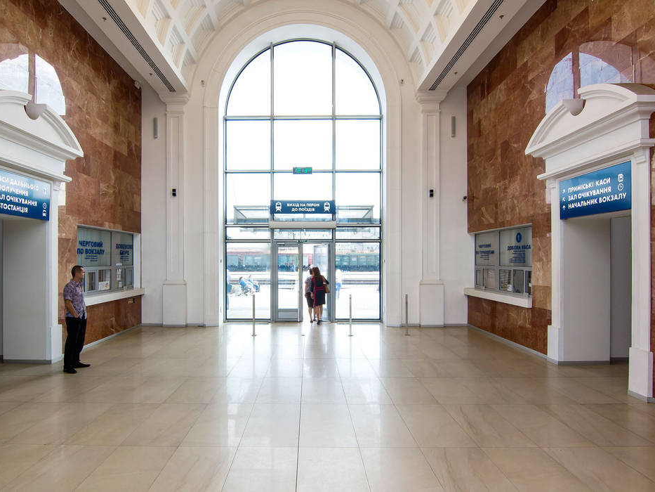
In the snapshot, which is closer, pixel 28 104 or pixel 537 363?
pixel 28 104

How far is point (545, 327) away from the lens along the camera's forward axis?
793 centimetres

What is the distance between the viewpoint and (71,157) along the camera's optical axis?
7518mm

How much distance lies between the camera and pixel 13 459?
143 inches

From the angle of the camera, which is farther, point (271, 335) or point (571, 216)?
point (271, 335)

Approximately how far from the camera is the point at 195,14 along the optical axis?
1047cm

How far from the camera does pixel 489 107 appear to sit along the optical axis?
10.2 metres

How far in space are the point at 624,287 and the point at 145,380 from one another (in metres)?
8.04

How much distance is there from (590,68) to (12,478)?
8.53 metres

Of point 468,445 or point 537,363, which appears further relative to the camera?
point 537,363

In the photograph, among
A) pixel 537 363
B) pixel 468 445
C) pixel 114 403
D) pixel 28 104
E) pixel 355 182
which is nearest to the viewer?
pixel 468 445

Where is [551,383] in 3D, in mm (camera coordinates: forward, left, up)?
(6357, -3136, -1932)

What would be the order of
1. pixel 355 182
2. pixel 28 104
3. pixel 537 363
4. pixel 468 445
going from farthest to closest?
pixel 355 182 → pixel 537 363 → pixel 28 104 → pixel 468 445

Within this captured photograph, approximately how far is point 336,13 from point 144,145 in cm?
623

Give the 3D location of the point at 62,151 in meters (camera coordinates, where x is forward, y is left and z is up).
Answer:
(7.17, 4.51, 1.61)

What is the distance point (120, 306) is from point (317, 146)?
6.78 m

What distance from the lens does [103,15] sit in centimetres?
739

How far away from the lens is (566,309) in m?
7.50

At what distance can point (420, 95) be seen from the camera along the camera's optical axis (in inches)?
451

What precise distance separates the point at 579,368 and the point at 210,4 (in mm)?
10933

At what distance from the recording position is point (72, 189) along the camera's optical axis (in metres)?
7.90

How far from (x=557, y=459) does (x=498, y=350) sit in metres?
4.87

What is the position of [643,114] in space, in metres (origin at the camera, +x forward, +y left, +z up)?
(5.54, -3.81, 1.59)
